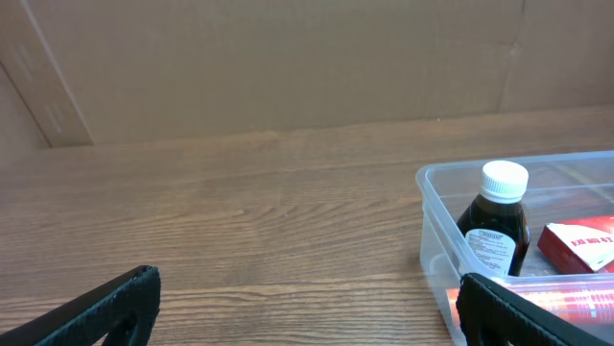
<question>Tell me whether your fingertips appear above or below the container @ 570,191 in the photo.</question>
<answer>below</answer>
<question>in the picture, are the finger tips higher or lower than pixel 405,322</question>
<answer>higher</answer>
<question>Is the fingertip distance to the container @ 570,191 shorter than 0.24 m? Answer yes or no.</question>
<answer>no</answer>
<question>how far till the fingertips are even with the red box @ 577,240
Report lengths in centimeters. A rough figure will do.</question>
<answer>15 cm</answer>
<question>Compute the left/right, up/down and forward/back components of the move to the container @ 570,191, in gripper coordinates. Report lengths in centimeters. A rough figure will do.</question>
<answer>25 cm to the right, then 7 cm down, then 18 cm forward</answer>
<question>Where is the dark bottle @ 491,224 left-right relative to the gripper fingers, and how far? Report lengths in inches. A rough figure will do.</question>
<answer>5 in to the right</answer>
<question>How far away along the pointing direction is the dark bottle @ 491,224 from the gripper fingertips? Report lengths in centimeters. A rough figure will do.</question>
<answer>12 cm</answer>
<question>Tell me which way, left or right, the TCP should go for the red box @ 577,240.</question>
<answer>right</answer>
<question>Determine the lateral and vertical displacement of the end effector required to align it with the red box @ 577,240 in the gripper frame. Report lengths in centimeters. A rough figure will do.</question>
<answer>24 cm to the right, then 10 cm down</answer>
